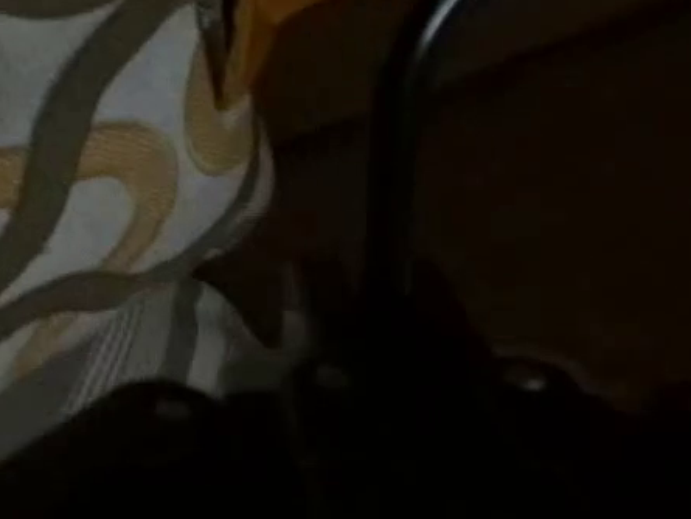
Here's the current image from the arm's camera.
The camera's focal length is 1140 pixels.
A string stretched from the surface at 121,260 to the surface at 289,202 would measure 0.204 m.
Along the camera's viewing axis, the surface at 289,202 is 0.603 m out.
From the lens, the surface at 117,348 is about 0.596 m away.
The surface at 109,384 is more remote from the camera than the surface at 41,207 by 0.238 m.
